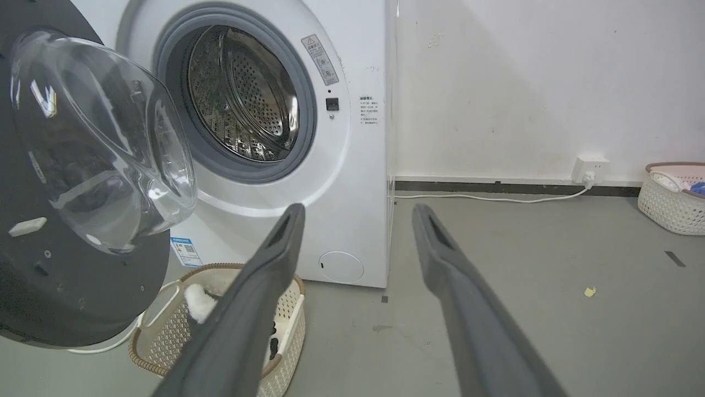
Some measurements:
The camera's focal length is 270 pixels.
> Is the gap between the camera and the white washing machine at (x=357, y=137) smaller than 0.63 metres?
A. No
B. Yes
B
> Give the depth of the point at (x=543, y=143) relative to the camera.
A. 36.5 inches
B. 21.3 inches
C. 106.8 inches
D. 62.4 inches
A
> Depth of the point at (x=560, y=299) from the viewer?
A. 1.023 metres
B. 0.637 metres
B
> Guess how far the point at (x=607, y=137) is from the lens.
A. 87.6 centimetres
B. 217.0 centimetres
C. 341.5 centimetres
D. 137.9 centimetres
A
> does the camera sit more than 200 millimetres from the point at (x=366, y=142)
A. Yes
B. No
A
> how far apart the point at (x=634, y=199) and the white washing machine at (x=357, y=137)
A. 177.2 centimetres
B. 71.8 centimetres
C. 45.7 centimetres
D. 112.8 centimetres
D
